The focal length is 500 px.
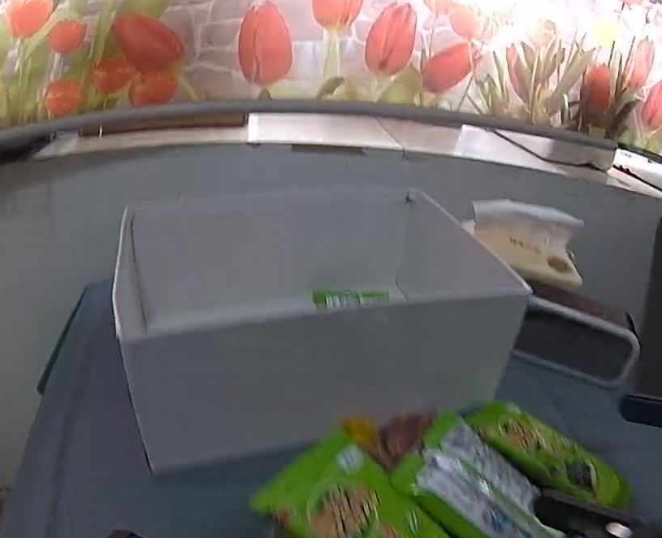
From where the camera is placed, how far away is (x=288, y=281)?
0.515 metres

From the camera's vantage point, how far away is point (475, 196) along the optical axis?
2.188ft

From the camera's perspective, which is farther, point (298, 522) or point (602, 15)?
point (602, 15)

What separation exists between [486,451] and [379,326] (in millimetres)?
109

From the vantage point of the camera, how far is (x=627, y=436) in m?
0.384

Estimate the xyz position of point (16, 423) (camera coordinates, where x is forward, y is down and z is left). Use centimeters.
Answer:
(73.6, 23.8, 56.9)

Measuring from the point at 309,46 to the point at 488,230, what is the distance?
289mm

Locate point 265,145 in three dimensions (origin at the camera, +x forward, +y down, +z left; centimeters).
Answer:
(60.3, -15.5, 8.1)

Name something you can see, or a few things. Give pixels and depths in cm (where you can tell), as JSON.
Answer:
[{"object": "white open box", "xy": [322, 348], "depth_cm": 31.1}, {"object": "green packet", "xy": [350, 299]}]

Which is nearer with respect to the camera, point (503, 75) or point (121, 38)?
point (121, 38)

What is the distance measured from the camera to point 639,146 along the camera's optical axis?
0.703 metres

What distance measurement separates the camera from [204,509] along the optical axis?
0.965ft

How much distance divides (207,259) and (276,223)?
2.92 inches

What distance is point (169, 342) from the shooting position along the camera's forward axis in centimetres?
27.2

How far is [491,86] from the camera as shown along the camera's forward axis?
60.8 cm

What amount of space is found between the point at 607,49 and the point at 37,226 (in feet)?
2.684

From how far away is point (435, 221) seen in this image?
0.478m

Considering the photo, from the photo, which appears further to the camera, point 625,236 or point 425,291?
point 625,236
